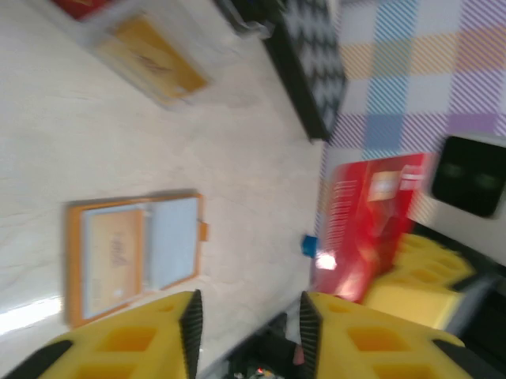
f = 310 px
Input: As the gripper's camera sees it, which way, up or down, to aim at the red card near (368, 221)?
(A) up
(B) down
Output: A
Input: left or right to line up w/ the card holder near (130, 253)?
(A) left
(B) right
Output: A
Input: do i go right to grab the red card near (368, 221)?
(A) Yes
(B) No
Output: A
Input: If the hand keeps moving straight where it points, how far until the fingertips are level with the red card near (368, 221)?
(A) 121 millimeters
(B) 62 millimeters
(C) 32 millimeters
(D) 16 millimeters
Output: C
Input: How far ahead along the tool axis is the card holder near (130, 253) from the TCP?
(A) 686 millimeters
(B) 341 millimeters
(C) 169 millimeters
Output: C
